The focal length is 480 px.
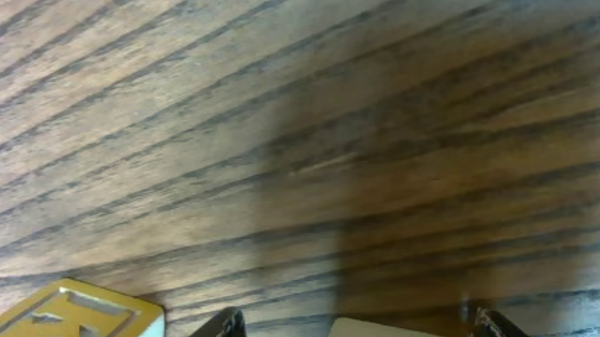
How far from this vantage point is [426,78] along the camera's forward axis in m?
0.09

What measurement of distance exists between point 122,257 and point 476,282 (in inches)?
3.24

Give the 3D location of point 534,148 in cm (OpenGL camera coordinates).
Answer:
(4.3, 0.4, -8.2)

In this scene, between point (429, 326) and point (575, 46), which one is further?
point (429, 326)

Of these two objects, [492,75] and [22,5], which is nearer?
[492,75]

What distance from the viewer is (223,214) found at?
0.11 m

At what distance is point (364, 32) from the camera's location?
86 mm

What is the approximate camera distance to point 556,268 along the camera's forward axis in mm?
87

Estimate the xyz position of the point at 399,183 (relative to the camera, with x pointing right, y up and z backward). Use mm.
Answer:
(20, -3, -92)

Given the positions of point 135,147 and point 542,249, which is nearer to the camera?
point 542,249

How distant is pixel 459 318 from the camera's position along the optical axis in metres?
0.10

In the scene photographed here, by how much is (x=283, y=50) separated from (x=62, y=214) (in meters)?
0.07

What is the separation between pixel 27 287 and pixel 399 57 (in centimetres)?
11.3

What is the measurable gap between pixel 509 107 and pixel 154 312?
92mm

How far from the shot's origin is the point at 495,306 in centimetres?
9.3

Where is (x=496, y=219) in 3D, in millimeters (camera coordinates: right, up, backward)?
(38, -10, -88)

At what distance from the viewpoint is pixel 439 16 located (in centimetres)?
8.1

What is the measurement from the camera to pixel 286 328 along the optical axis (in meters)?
0.11

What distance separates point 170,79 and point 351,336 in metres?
0.07

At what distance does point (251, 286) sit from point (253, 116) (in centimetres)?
3.9

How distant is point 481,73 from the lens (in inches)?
3.21
